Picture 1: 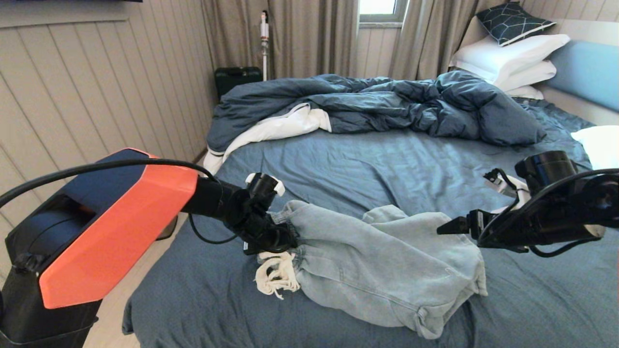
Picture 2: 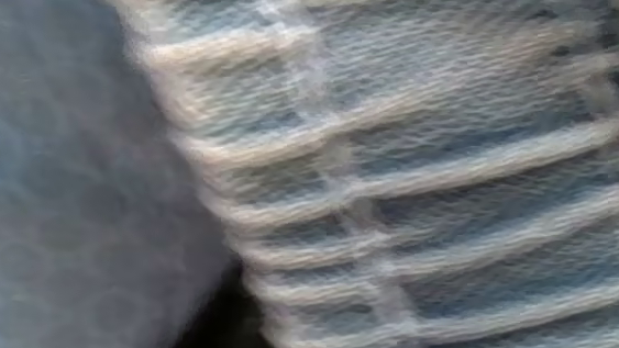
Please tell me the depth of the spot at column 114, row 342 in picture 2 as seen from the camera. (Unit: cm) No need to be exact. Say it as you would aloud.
ten centimetres

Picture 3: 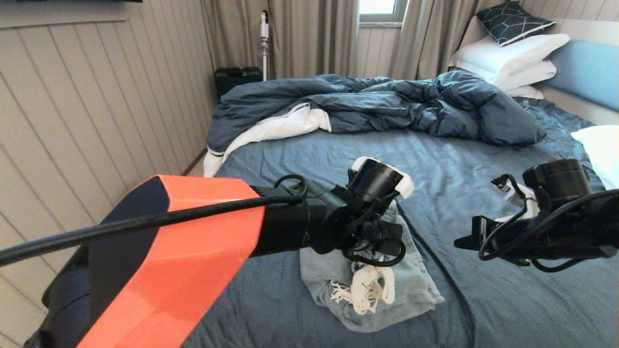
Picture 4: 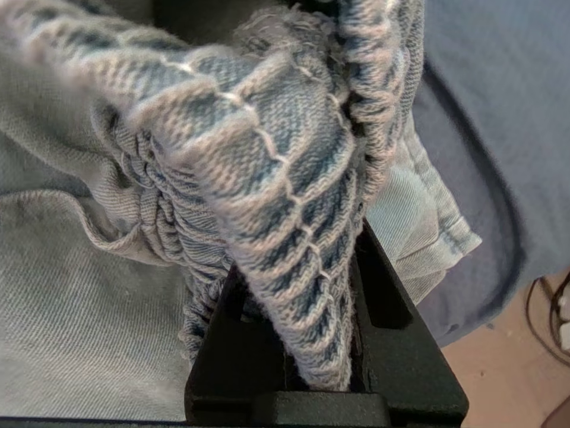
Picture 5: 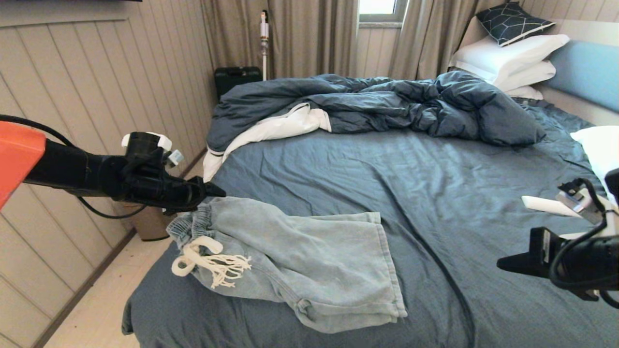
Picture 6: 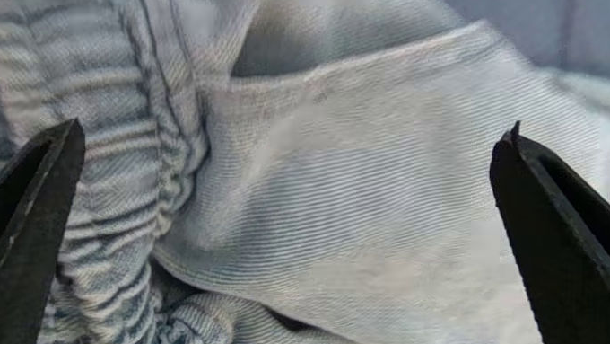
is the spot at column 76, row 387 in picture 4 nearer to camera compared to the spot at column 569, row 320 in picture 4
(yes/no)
yes

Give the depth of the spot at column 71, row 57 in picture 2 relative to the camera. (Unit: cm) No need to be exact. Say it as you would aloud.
nine centimetres

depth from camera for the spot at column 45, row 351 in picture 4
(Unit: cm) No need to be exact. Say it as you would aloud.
fifteen centimetres

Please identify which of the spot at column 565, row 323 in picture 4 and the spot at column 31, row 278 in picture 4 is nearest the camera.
the spot at column 31, row 278 in picture 4

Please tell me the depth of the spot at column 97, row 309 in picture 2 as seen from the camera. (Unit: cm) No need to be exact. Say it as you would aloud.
ten centimetres

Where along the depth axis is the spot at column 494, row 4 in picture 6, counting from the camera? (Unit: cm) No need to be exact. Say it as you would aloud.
thirty-two centimetres

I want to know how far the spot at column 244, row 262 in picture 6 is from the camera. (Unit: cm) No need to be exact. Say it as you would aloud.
nineteen centimetres

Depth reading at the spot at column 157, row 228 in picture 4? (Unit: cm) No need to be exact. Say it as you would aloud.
fourteen centimetres

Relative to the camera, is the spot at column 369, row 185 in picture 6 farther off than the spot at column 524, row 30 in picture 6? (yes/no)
no

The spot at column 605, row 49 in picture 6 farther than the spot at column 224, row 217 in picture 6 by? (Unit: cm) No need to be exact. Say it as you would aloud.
seventeen centimetres

